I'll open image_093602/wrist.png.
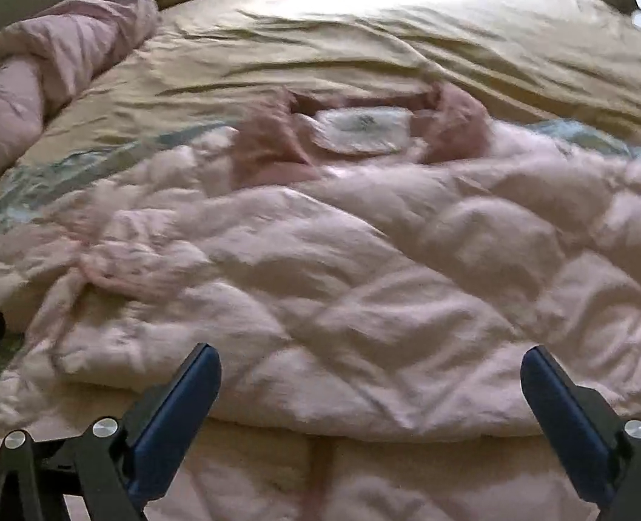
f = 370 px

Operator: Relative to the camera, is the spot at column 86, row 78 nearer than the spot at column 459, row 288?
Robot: no
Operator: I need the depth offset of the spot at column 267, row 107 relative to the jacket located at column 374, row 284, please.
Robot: 157 millimeters behind.
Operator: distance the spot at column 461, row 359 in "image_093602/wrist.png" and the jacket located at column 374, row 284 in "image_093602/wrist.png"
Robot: Approximately 61 millimeters.
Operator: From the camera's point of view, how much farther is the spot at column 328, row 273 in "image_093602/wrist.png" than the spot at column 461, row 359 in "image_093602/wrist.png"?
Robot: Looks like 35 millimeters.
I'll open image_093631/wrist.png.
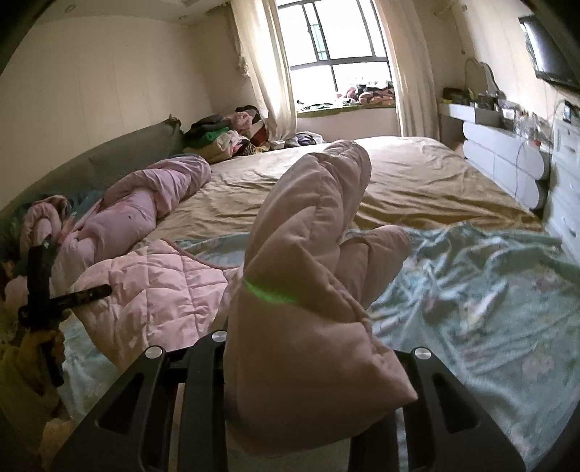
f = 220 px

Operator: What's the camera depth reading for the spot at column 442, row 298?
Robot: It's roughly 293 millimeters from the lens.
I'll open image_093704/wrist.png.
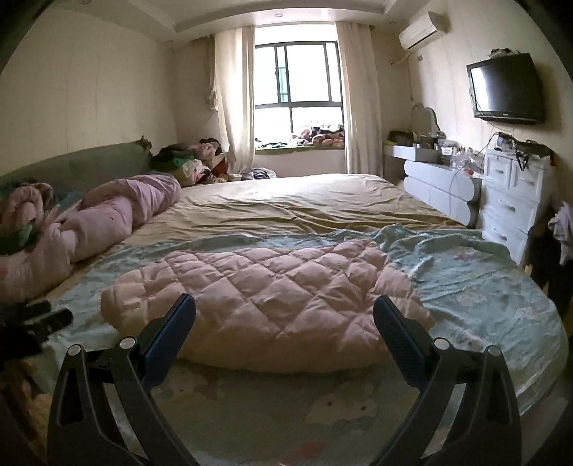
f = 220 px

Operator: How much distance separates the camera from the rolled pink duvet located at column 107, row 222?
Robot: Approximately 765 millimeters.
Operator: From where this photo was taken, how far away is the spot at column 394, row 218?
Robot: Maybe 794 millimeters.
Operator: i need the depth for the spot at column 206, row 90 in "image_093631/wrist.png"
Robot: 2475 millimeters.
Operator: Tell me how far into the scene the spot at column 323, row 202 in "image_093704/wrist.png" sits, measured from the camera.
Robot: Maybe 1064 millimeters.
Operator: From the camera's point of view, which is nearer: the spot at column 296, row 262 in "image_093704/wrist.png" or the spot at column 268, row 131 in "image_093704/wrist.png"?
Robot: The spot at column 296, row 262 in "image_093704/wrist.png", I think.
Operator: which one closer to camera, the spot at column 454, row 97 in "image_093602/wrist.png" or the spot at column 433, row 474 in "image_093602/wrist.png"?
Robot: Closer: the spot at column 433, row 474 in "image_093602/wrist.png"
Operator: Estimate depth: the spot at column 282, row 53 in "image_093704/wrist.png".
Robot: Approximately 2763 millimeters.
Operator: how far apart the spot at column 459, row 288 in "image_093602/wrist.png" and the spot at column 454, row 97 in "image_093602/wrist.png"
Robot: About 220 millimeters, straight-line.
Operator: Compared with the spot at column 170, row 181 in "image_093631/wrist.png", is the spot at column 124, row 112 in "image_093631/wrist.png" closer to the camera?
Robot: no
